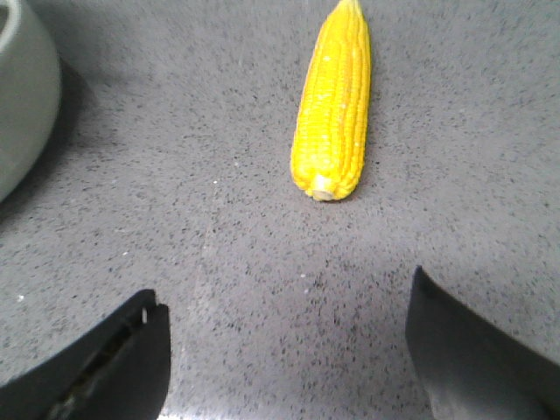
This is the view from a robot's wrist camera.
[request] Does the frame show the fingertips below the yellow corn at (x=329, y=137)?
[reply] Yes.
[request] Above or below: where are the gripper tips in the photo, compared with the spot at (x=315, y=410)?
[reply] The gripper tips appear above the spot at (x=315, y=410) in the photo.
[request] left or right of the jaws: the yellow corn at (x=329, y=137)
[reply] Hmm, right.
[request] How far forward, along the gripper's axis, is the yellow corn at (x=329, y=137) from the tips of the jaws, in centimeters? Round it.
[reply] Estimated 18 centimeters.
